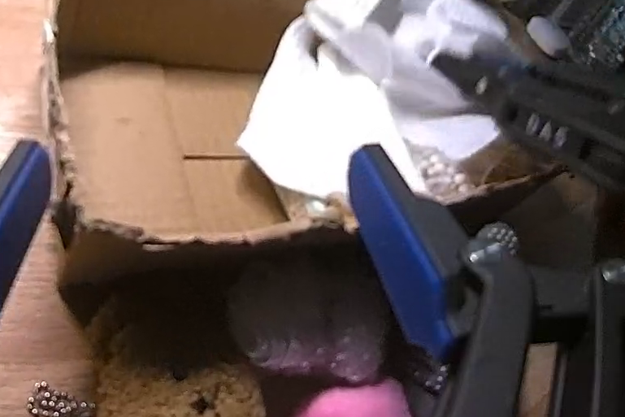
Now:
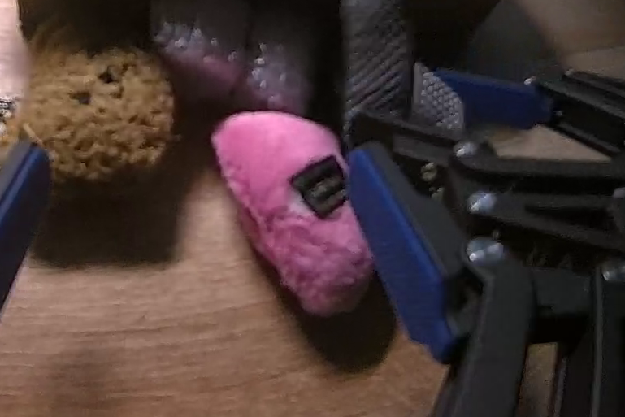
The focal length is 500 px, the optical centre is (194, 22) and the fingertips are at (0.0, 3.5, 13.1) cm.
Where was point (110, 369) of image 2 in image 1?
out of view
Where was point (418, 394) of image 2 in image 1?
out of view
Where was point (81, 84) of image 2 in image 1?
out of view
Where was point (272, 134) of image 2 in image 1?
out of view
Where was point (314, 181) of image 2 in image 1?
out of view
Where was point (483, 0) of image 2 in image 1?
[524, 198]
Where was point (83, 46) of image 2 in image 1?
[164, 365]
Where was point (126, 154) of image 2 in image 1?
out of view
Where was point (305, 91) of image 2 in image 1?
[381, 359]
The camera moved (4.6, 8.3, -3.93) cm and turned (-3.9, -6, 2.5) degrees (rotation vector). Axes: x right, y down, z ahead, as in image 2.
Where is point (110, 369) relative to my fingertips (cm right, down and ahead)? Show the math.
Match in image 1: out of view, so can't triangulate
Depth by eye ≈ 11.6 cm
Right of the camera ≈ -2.4 cm
Down from the camera ≈ 9.9 cm
Offset = (right, down, depth) - fingertips = (-2.4, 9.9, 11.6) - (0.0, 3.5, 13.1) = (-2.4, 6.4, -1.5) cm
Between the fingers? no
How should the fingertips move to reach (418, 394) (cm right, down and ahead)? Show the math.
Match in image 1: out of view, so can't triangulate
Depth by eye ≈ 12.2 cm
Right of the camera ≈ 7.7 cm
Down from the camera ≈ 12.8 cm
Offset = (right, down, depth) - fingertips = (7.7, 12.8, 12.2) - (0.0, 3.5, 13.1) = (7.7, 9.3, -0.9) cm
Between the fingers? no
